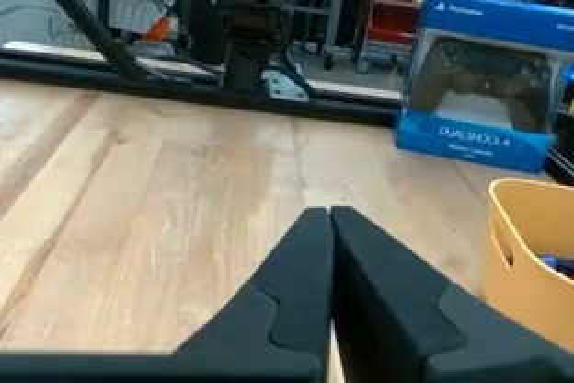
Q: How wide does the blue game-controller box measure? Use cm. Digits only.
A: 17.0
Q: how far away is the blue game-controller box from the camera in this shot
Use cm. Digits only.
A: 64.7
